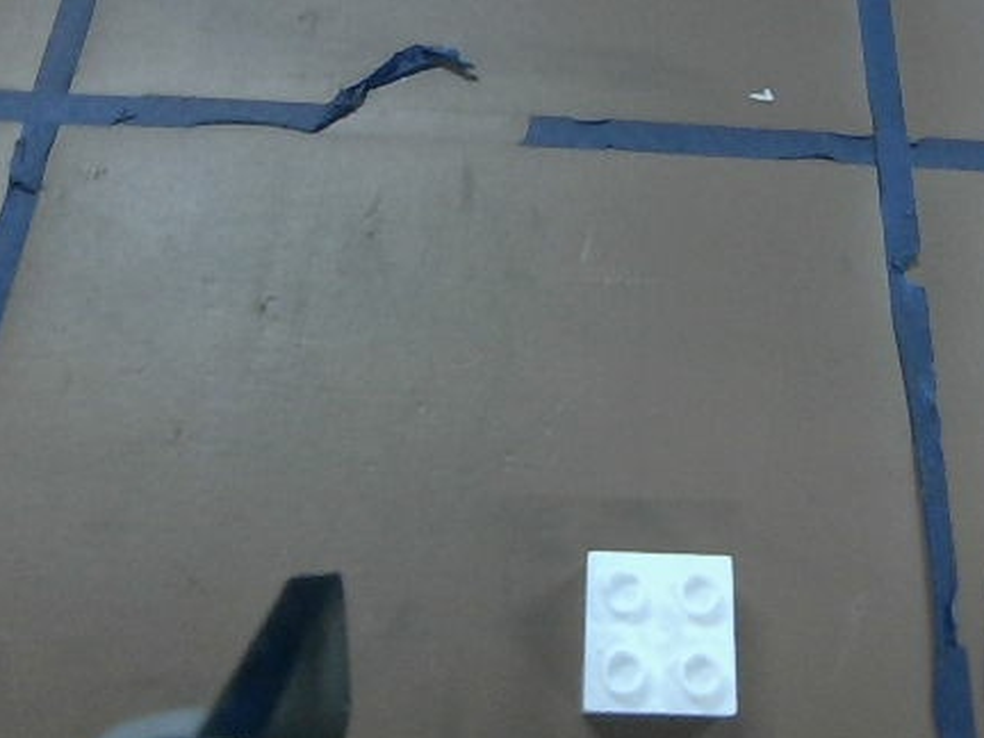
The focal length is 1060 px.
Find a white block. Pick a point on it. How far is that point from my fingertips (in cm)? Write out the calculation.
Where the fingertips would meet: pixel (661, 597), depth ≈ 16.0 cm
White block: pixel (661, 609), depth ≈ 22.4 cm
Forward = object depth - fingertip depth = 22.4 - 16.0 = 6.4 cm
Right of the fingertips ≈ 0.5 cm
Down from the fingertips ≈ 2.5 cm
Distance = sqrt(forward^2 + right^2 + down^2) = sqrt(6.4^2 + 0.5^2 + 2.5^2) = 6.9 cm
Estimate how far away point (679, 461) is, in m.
0.260
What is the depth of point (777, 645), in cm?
24.2
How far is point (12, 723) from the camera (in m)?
0.226
